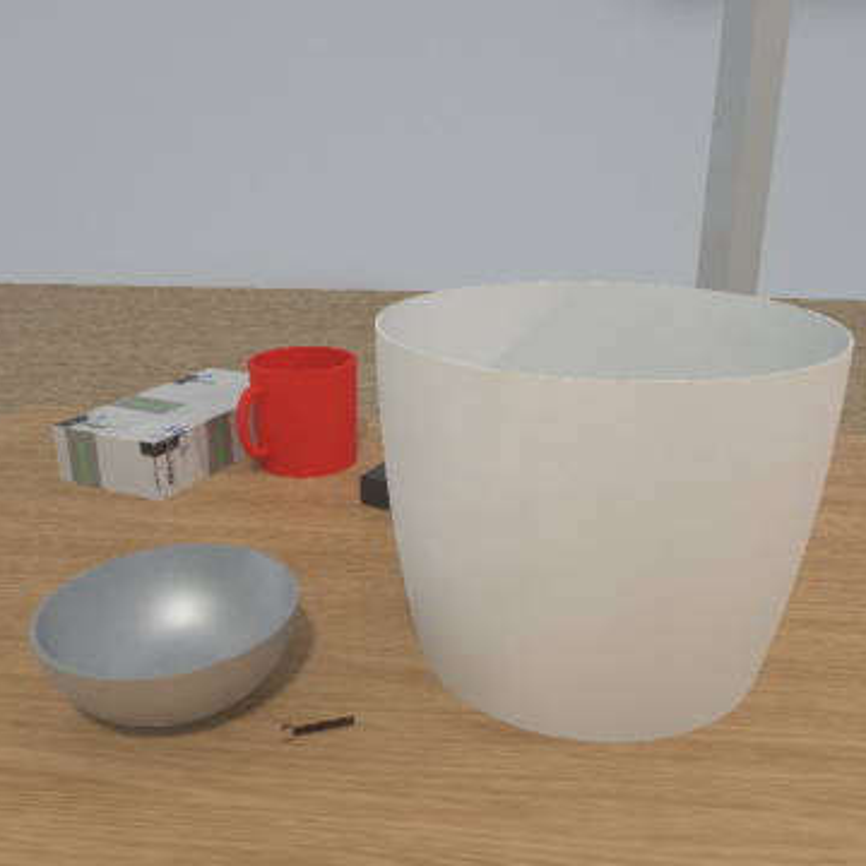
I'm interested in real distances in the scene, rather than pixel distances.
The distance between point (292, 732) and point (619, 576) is 18 centimeters.
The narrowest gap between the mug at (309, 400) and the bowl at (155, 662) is 21 centimeters.
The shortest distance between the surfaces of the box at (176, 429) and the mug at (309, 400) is 1 centimeter.
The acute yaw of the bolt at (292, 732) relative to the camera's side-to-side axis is 17°.
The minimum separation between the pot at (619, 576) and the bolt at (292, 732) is 5 centimeters.
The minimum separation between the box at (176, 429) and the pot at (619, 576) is 25 centimeters.
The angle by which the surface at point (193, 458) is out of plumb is 0°.
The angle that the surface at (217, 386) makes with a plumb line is 90°.
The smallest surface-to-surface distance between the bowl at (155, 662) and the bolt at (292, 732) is 2 centimeters.
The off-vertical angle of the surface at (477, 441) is 2°.
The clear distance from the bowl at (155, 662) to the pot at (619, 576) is 6 centimeters.
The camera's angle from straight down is 70°.
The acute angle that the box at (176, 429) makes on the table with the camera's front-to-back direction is 25°.
